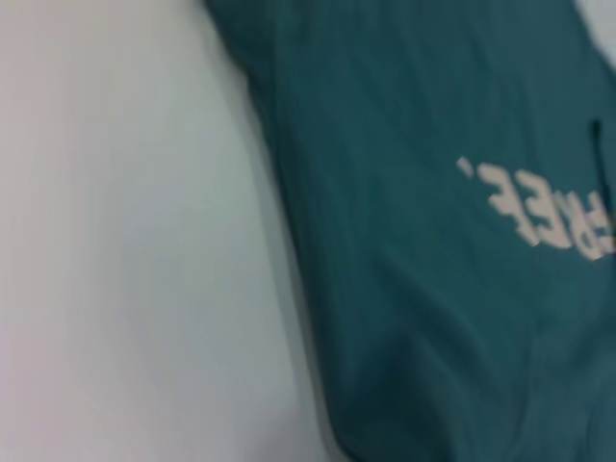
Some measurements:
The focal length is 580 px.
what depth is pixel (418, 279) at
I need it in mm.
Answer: approx. 261 millimetres
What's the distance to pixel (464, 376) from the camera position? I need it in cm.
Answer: approx. 25.0 centimetres
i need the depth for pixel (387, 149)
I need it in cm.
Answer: approx. 29.8 centimetres
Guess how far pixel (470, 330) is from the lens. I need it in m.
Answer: approx. 0.264 metres
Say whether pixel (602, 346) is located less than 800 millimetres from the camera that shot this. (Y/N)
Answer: Y
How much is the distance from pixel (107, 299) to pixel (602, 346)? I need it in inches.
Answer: approx. 11.3 inches
